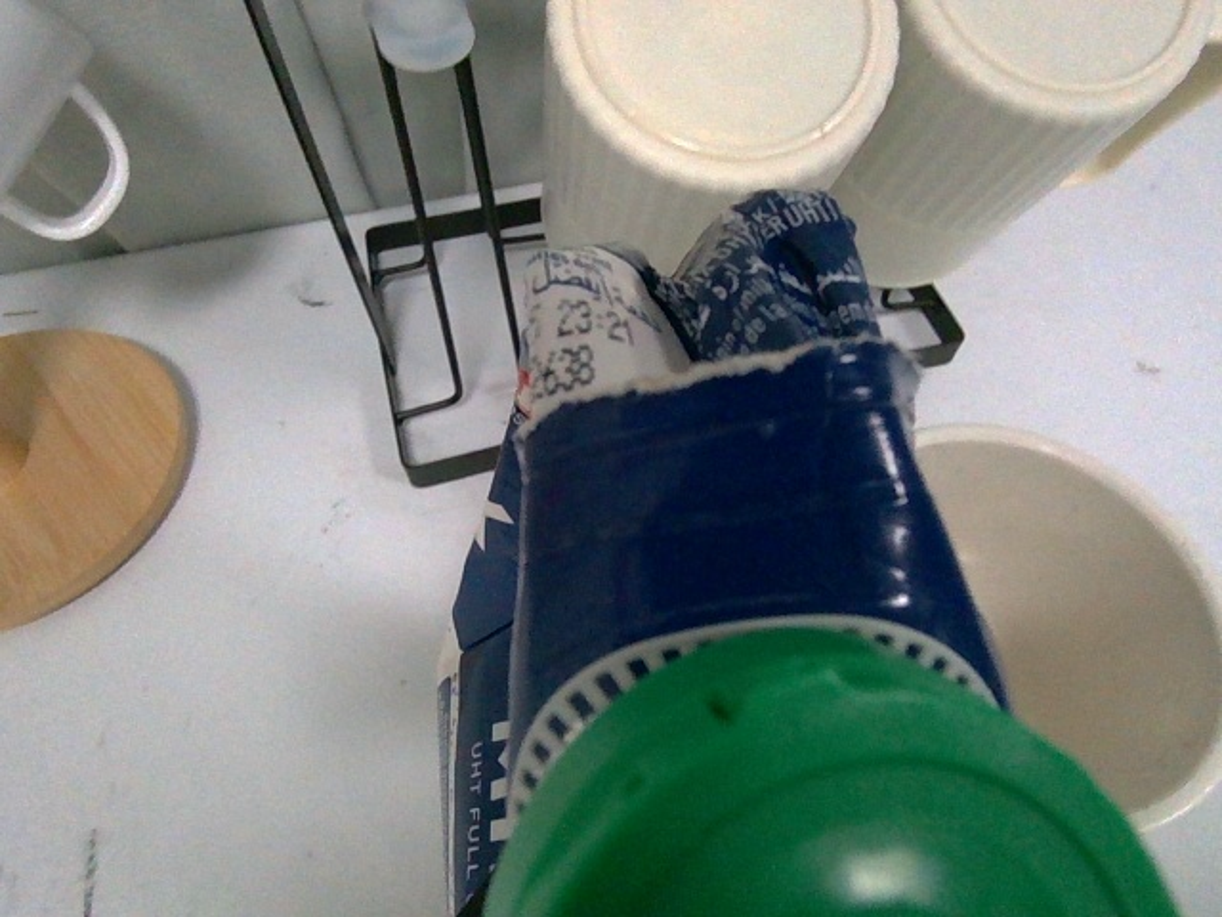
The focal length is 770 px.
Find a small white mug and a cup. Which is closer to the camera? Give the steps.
Small white mug: pixel (35, 54), depth: about 18.9 cm
Cup: pixel (1070, 612), depth: about 22.7 cm
Depths: 18.9 < 22.7
Answer: small white mug
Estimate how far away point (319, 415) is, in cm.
29.7
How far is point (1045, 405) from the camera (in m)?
0.31
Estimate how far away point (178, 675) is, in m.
0.24
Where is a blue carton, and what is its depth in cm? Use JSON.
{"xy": [726, 518], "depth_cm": 5.5}
